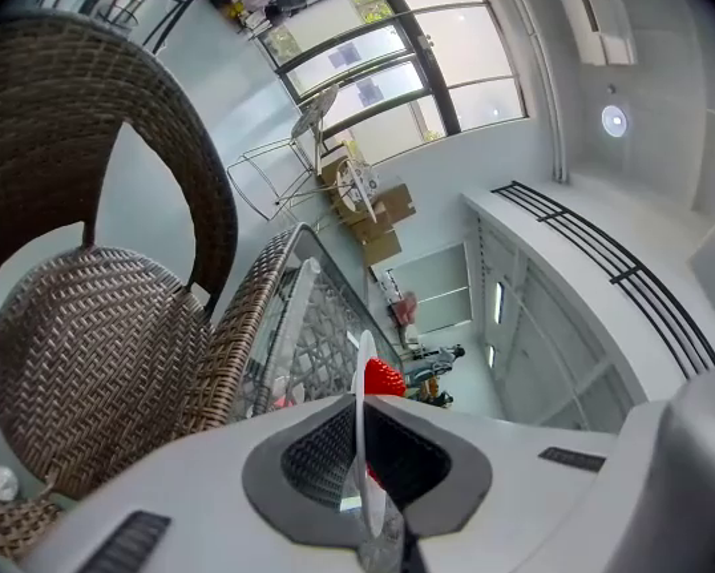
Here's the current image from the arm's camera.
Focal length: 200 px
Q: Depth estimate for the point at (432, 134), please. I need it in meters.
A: 3.022 m, roughly.
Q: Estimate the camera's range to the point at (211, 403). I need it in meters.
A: That's 0.104 m.
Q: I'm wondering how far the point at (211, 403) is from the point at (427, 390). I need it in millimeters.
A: About 5552 mm apart.
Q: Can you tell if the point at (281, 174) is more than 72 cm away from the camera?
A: yes
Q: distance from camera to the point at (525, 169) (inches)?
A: About 116.3 in.
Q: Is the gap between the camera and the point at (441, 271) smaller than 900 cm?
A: yes
